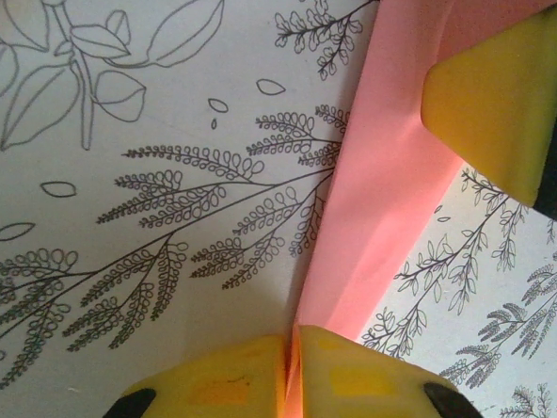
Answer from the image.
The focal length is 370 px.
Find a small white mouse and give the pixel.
Not visible.
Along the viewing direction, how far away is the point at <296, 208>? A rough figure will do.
0.09 m.
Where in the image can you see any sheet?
<391, 173>
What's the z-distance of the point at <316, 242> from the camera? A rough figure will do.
0.09 m.
